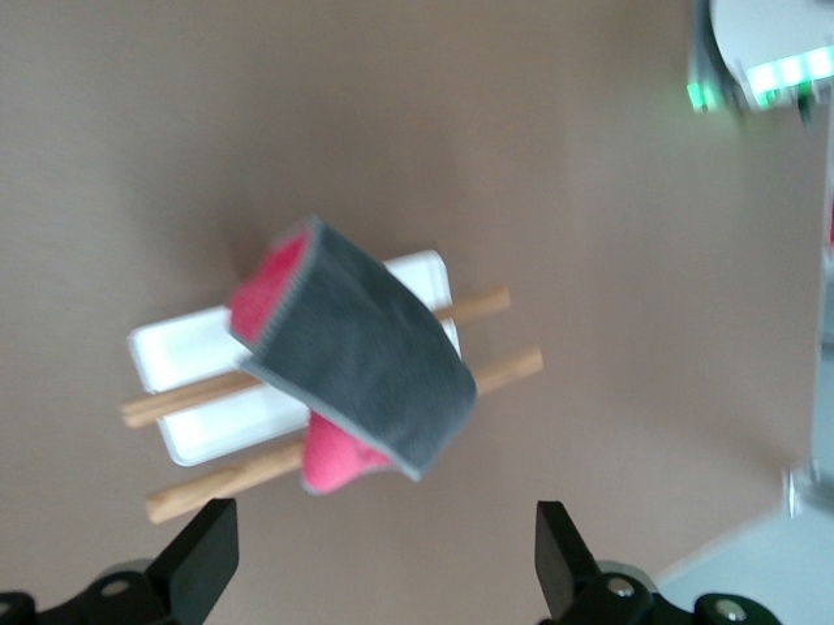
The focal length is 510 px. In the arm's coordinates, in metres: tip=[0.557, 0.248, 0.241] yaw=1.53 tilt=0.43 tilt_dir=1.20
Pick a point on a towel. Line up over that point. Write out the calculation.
Towel: at (334, 331)
Going straight down, the gripper lands at: (330, 417)
Gap right in the image ≈ 0.005 m
Gap up in the image ≈ 0.040 m
Image right, in the arm's axes = (cos(yaw), sin(yaw)) = (cos(1.53), sin(1.53)) = (0.041, 0.999)
Image up, in the arm's axes = (-sin(yaw), cos(yaw)) = (-0.999, 0.041)
Move = gap right × image right + gap up × image up = 0.005 × (0.041, 0.999) + 0.040 × (-0.999, 0.041) = (-0.040, 0.007) m
Target = tip + move = (0.557, 0.248) + (-0.040, 0.007) = (0.517, 0.255) m
Length of the move = √((-0.040)² + 0.007²) = 0.041 m
Lined up to begin with (within 0.02 m)? 0.041 ≥ 0.02, so no
